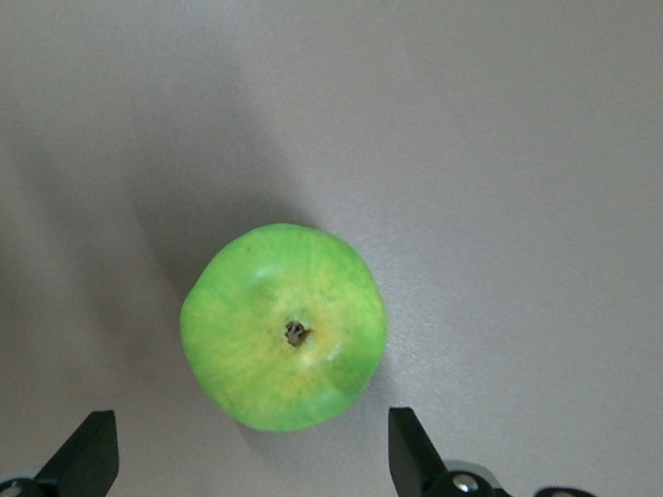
Operator: Planning a pinch grasp on the apple: how wide is it? Round it.
Robot: Around 0.07 metres.
